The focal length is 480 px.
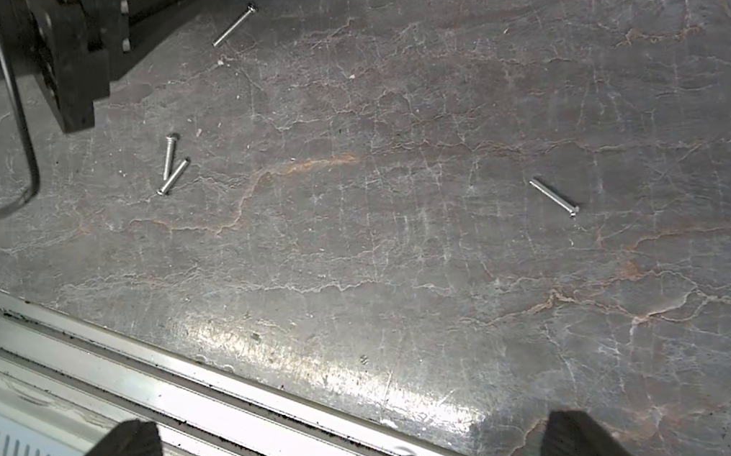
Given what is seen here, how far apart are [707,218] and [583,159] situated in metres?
0.076

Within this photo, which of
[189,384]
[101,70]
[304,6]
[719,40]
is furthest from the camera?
[189,384]

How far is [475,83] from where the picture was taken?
325 mm

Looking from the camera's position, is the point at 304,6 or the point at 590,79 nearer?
the point at 590,79

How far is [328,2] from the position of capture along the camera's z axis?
35.0 centimetres

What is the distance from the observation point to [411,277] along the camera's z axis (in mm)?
335

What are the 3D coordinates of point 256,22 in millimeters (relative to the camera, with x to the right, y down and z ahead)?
(-86, -151, 363)

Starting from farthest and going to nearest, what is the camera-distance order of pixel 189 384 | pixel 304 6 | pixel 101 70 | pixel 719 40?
pixel 189 384, pixel 304 6, pixel 719 40, pixel 101 70

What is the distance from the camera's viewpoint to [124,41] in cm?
22.2

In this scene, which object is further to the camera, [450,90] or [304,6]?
[304,6]

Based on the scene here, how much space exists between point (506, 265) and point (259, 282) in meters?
0.175

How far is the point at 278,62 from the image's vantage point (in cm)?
35.9

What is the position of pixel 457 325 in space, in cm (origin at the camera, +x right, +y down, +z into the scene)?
(6.0, 5.8, 32.8)

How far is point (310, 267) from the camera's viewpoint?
0.351 m

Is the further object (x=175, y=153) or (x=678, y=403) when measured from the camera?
(x=175, y=153)

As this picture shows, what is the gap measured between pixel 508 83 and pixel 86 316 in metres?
0.368

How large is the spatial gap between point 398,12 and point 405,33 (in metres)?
0.016

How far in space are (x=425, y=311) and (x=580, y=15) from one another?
20.9cm

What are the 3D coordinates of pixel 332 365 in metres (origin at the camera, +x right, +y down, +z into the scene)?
(-0.024, 0.088, 0.347)

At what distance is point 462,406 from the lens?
0.327 m

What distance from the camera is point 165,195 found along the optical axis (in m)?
0.379

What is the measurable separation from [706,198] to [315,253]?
249 mm

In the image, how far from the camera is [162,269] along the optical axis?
14.93 inches
